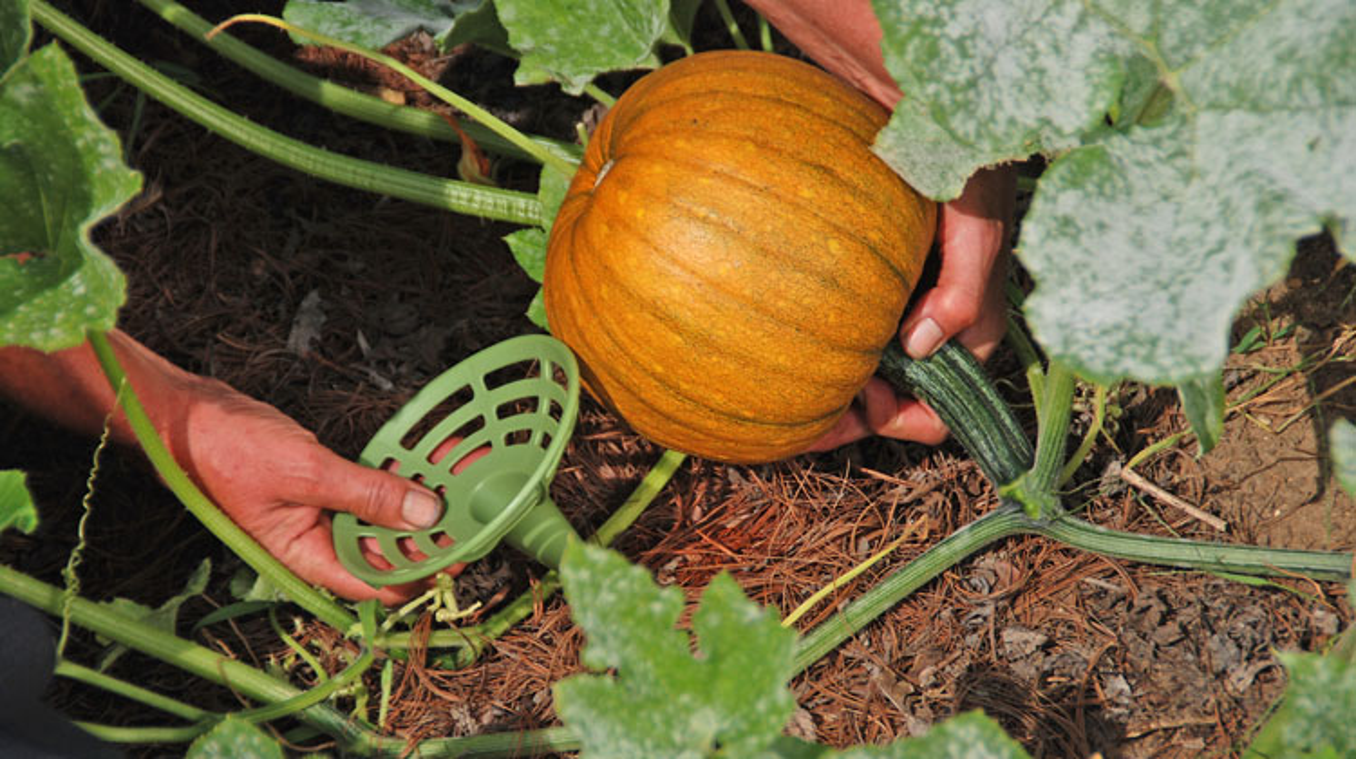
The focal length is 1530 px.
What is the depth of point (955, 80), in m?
0.576
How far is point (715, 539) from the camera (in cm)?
83.7
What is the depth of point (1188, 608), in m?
0.757
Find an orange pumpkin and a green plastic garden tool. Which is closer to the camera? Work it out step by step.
Orange pumpkin: pixel (733, 253), depth ≈ 68.4 cm
Green plastic garden tool: pixel (474, 463), depth ≈ 77.7 cm
Depths: 68.4 < 77.7
Answer: orange pumpkin
